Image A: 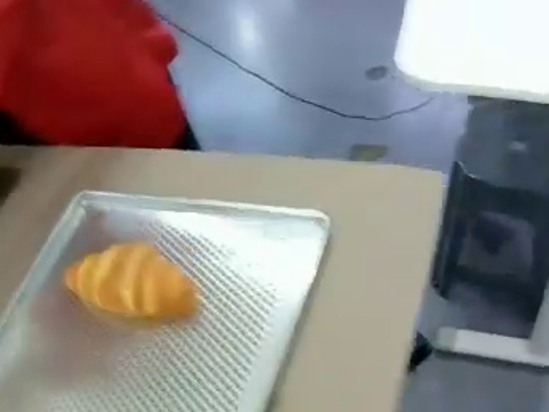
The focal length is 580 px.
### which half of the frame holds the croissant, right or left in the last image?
left

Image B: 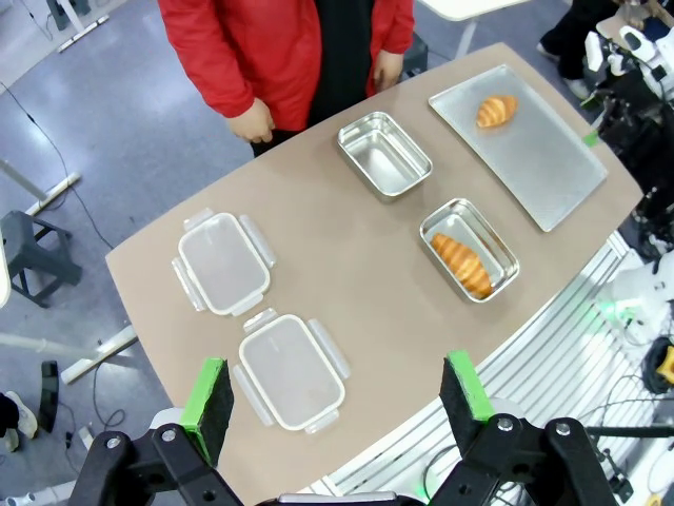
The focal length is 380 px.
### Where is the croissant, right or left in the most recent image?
right

